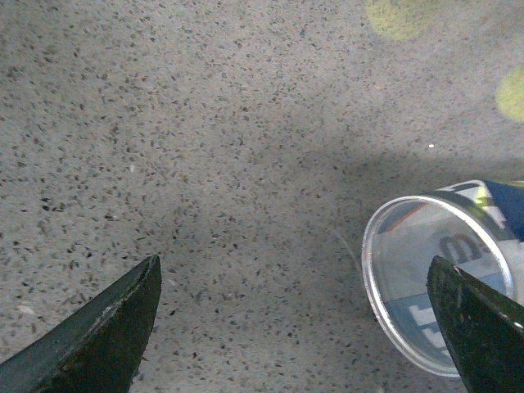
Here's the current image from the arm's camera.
(1) How much do the fingers need to go left or right to get in line with the can?
Solution: 3.0 inches right
(2) tcp to the can along the approach axis, how far
Solution: 0.8 inches
